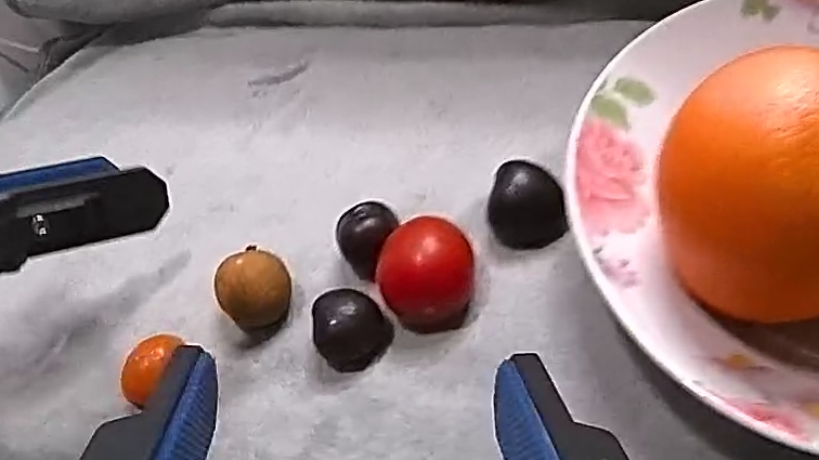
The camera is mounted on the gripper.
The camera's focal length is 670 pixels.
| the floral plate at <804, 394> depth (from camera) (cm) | 12 |
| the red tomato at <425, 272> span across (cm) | 3 |
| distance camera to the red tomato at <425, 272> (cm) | 19 |
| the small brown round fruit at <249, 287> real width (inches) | 1 |
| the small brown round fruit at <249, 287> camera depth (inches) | 9 |
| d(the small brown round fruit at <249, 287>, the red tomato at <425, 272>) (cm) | 6 |
